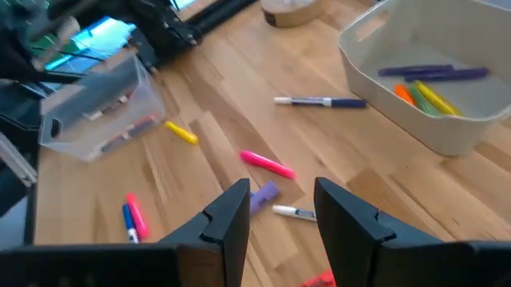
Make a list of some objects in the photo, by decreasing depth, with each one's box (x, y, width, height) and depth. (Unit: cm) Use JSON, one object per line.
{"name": "clear plastic container", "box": [39, 52, 125, 109], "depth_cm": 54.9}
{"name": "yellow highlighter", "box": [165, 121, 33, 23], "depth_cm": 42.5}
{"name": "blue and white marker", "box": [274, 97, 93, 11], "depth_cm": 37.6}
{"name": "blue and white marker", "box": [122, 204, 17, 39], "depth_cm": 36.4}
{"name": "red object", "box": [126, 194, 23, 44], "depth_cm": 36.1}
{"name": "pink highlighter", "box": [240, 150, 55, 29], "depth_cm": 36.1}
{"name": "purple marker", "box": [378, 65, 76, 12], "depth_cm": 33.9}
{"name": "orange highlighter", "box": [394, 84, 21, 22], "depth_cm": 33.9}
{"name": "green highlighter", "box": [408, 85, 34, 31], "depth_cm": 32.4}
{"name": "purple marker", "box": [250, 181, 29, 33], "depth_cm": 32.0}
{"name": "beige plastic bin", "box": [339, 0, 172, 155], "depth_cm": 31.8}
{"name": "purple marker", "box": [405, 68, 84, 14], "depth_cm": 31.5}
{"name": "yellow highlighter", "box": [414, 81, 48, 35], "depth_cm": 30.7}
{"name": "white marker", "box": [272, 205, 44, 17], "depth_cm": 30.4}

